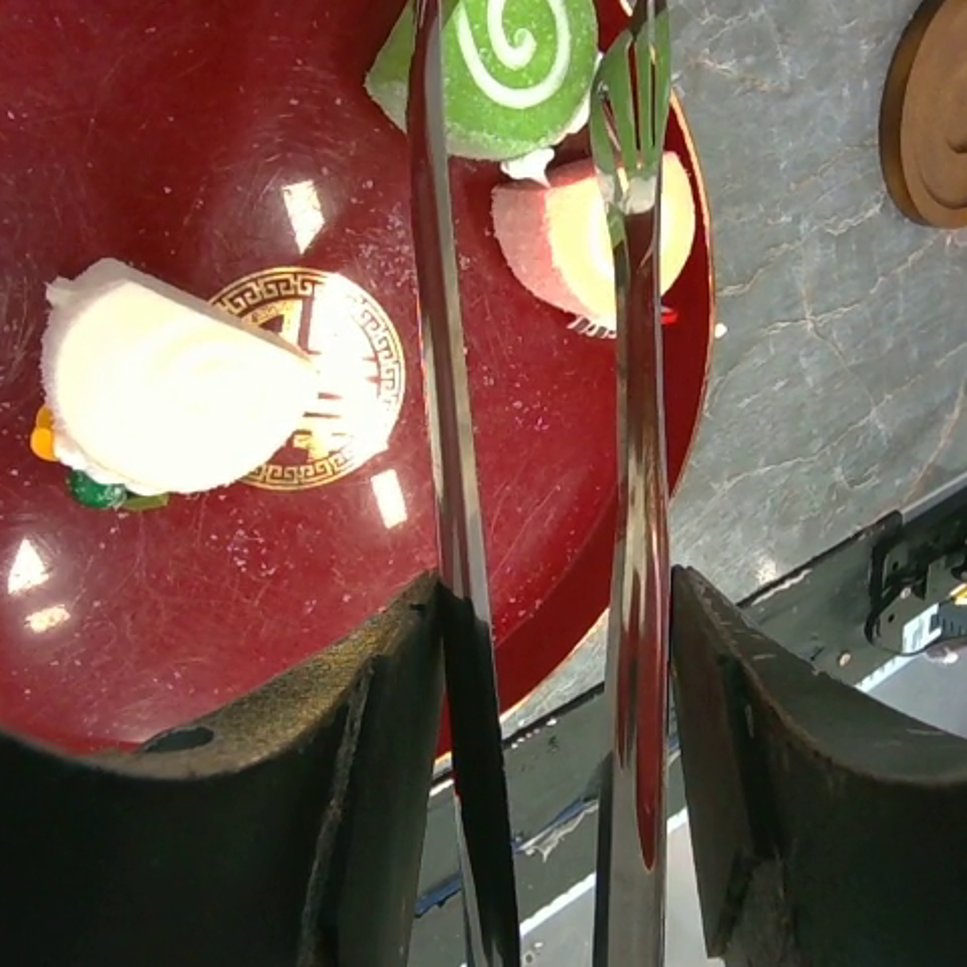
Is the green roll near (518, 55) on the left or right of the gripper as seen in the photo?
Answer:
Left
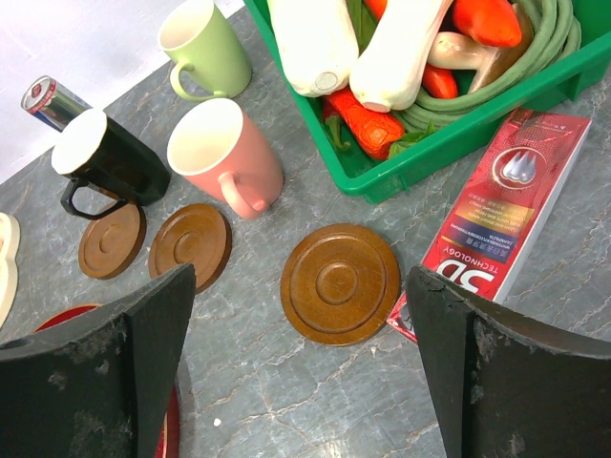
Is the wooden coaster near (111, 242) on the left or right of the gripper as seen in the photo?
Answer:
Left
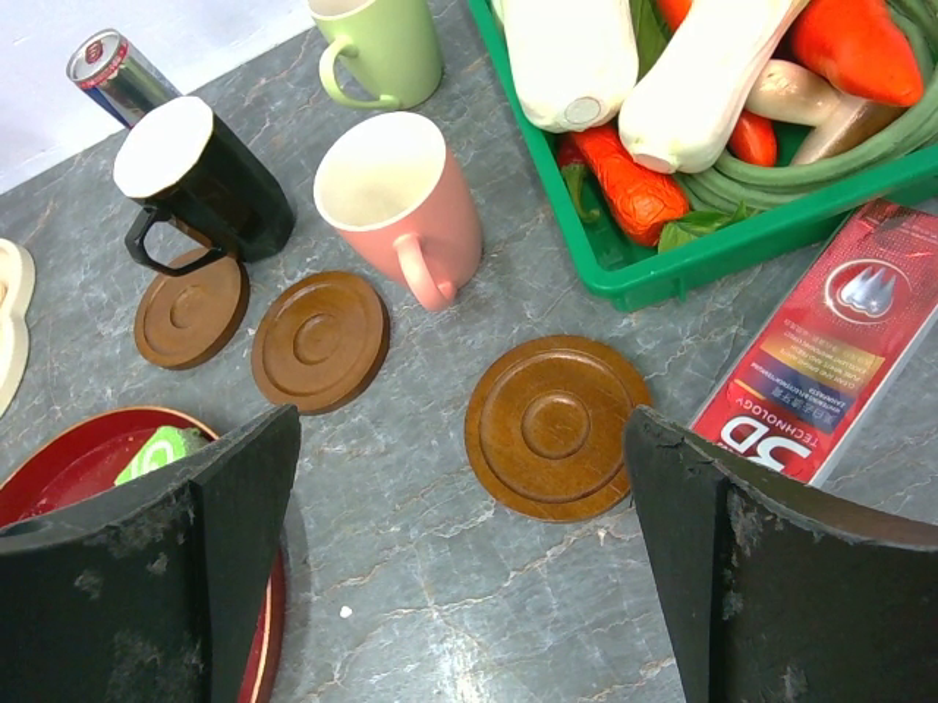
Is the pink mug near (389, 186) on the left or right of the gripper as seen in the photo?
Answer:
Left
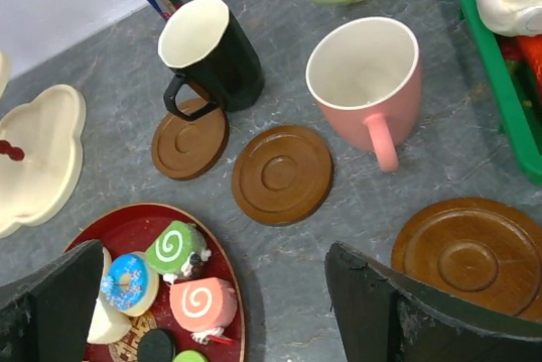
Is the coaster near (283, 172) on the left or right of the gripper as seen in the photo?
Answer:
Right
